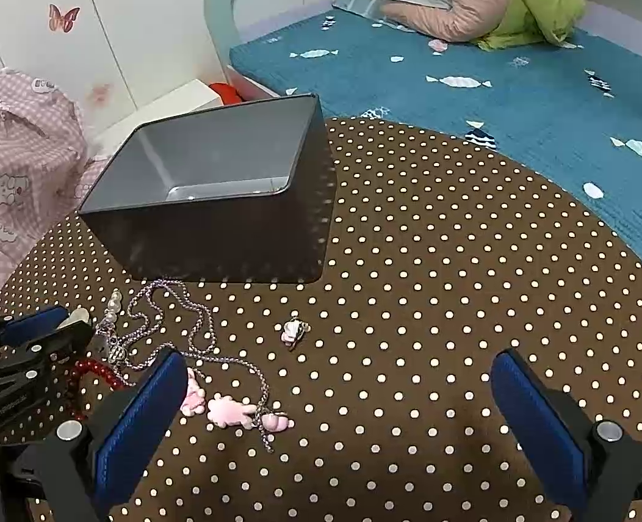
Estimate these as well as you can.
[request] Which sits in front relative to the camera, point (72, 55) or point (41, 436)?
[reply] It looks like point (41, 436) is nearer.
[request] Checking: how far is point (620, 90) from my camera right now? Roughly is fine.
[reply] Depth: 73 centimeters.
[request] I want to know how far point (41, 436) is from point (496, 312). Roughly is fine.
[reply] Looks like 29 centimeters.
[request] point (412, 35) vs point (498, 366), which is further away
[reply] I'd go with point (412, 35).
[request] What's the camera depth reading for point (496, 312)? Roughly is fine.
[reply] Roughly 18 centimeters.
